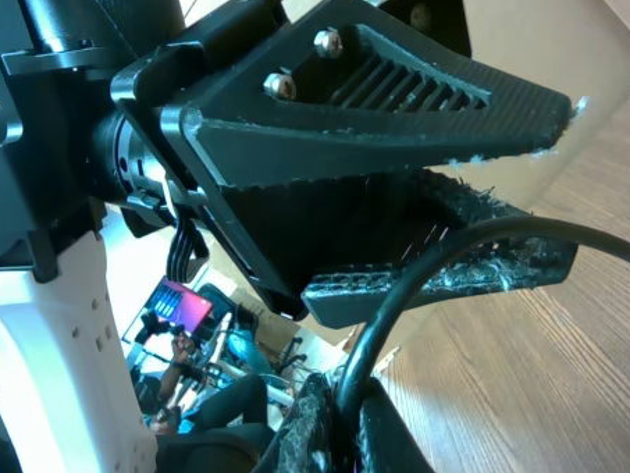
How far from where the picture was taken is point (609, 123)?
0.743m

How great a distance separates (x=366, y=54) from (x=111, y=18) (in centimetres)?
10.4

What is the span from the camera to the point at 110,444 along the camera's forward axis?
0.265 m

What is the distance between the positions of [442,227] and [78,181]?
0.163 metres

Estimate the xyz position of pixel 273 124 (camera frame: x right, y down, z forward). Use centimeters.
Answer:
(-0.9, -2.4, 9.9)

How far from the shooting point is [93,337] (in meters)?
0.249

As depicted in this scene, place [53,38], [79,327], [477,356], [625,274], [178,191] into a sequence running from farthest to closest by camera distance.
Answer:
[477,356]
[625,274]
[79,327]
[53,38]
[178,191]

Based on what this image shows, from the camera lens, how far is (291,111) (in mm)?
101

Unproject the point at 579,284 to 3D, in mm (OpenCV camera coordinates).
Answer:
(373, 68, 604)

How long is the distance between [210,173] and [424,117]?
0.172ft

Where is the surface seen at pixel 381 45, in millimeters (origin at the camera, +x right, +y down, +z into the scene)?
(18, -50, 116)

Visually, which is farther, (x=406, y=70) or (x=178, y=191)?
(x=178, y=191)

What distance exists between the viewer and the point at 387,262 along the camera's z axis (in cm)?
14.2

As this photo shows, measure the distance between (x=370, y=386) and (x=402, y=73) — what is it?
75 mm

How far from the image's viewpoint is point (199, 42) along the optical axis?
12.2cm

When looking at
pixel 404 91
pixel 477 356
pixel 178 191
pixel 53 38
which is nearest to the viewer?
pixel 404 91

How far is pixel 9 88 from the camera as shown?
17.8 centimetres

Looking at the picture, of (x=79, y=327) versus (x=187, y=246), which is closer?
(x=187, y=246)

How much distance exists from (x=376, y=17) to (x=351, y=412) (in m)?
0.099

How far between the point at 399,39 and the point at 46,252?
0.176m

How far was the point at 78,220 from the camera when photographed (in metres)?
0.231

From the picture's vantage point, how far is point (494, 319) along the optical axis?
724 millimetres

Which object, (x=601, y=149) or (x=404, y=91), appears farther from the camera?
(x=601, y=149)
